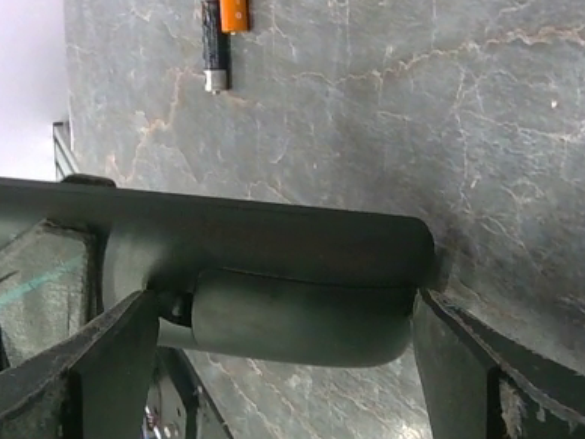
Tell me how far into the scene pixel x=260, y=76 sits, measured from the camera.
roughly 232 millimetres

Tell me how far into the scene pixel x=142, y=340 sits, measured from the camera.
roughly 129 millimetres

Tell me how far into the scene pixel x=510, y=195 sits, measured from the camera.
roughly 139 millimetres

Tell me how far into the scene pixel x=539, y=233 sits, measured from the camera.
roughly 133 millimetres

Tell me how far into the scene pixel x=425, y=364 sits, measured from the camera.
roughly 133 millimetres

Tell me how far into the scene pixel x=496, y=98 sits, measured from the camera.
roughly 138 millimetres

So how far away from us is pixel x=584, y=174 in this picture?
roughly 122 millimetres

